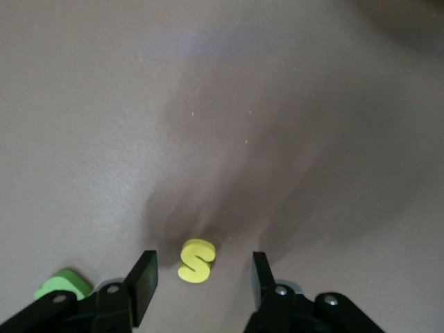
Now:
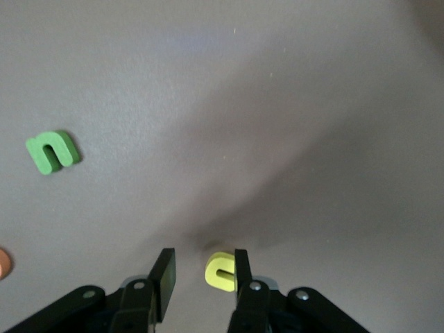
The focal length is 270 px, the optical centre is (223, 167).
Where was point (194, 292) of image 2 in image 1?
out of view
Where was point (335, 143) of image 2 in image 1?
[339, 184]
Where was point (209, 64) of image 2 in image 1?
[180, 155]
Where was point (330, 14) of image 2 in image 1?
[284, 60]
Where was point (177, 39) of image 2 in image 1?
[141, 144]
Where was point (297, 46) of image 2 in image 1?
[263, 104]
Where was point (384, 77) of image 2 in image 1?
[366, 98]
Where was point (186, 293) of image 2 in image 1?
out of view
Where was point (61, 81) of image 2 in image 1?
[48, 223]
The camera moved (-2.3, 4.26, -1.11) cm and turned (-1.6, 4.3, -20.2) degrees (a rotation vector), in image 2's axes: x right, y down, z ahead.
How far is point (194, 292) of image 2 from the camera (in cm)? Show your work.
Same point in image 1: out of view, so can't triangulate
Depth ≈ 19.6 cm
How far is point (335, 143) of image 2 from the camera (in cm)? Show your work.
Same point in image 1: (339, 184)
Lens distortion: small
Corrected for the turn = (339, 184) rotated by (1.6, -4.3, 20.2) degrees = (305, 211)
Shift in y = 211 − 143 = 68 px
Pixels from centre = 211 − 167 = 44 px
Depth = (focal length × move down − pixels from centre × move ahead) / shift = (270 × 4.26 − 44 × (-1.11)) / 68 = (1150.2 − (-48.84)) / 68 = 1199.04 / 68 = 17.6 cm
